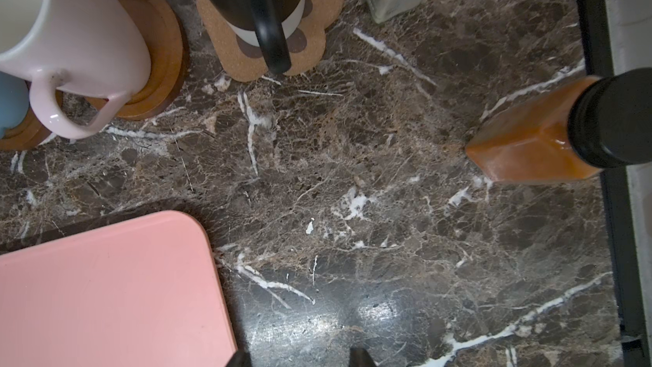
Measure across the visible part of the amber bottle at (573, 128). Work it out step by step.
Real size ≈ 5.1 cm
Edge pixels: (562, 85), (586, 178)
Size in the image = √((586 − 562)² + (178 − 85)²) = 96 px
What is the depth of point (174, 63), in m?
0.23
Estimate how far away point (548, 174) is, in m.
0.17
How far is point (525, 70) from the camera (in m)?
0.22
